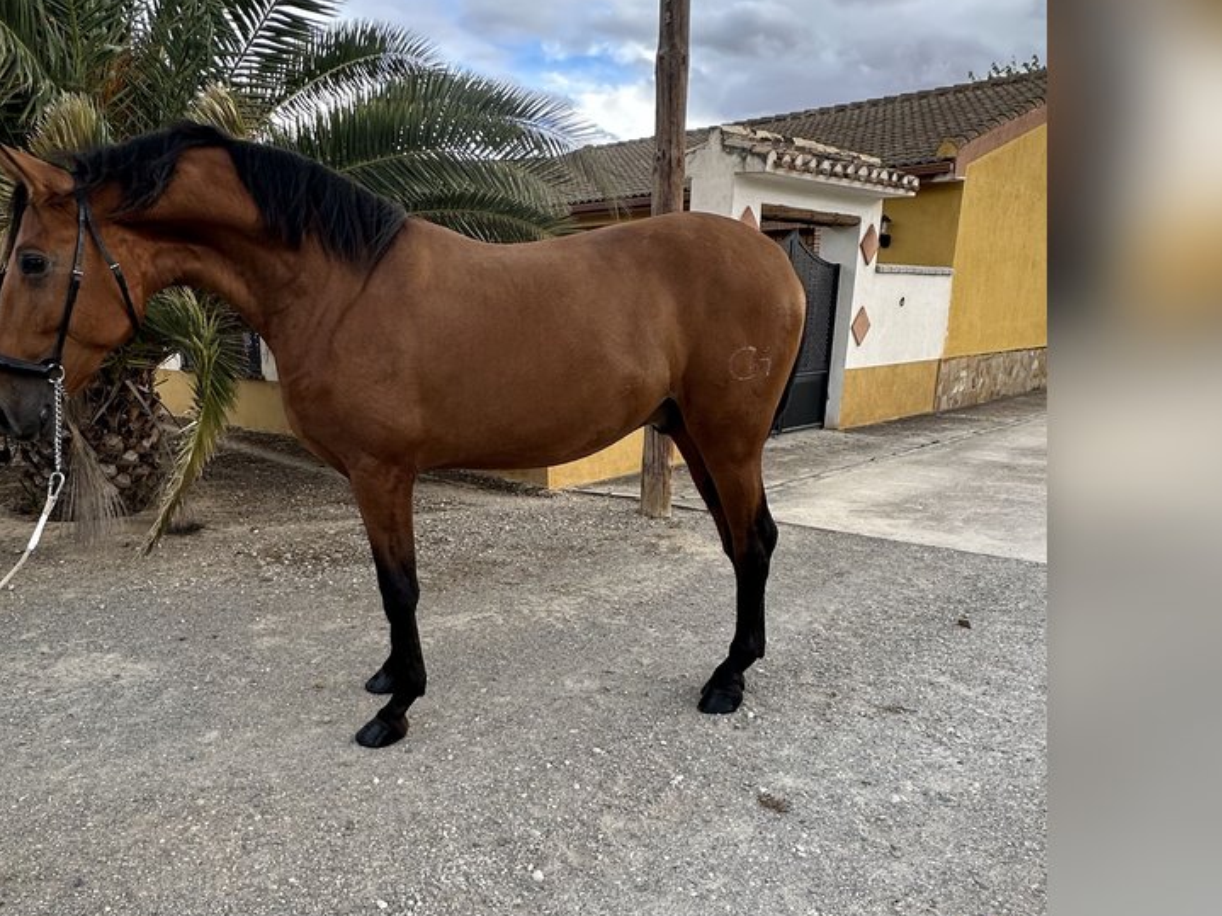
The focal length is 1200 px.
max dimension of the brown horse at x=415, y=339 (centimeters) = 248
